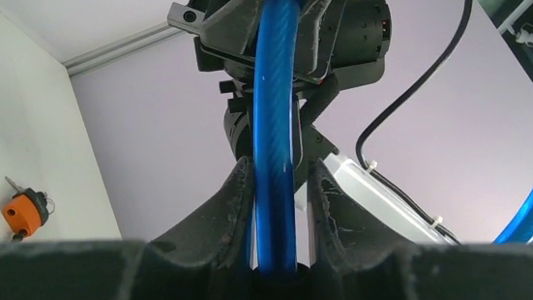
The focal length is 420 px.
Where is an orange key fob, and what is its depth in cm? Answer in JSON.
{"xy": [23, 213], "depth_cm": 45.6}
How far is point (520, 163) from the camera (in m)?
0.873
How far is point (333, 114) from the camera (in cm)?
89.7
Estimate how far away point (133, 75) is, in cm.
91.9
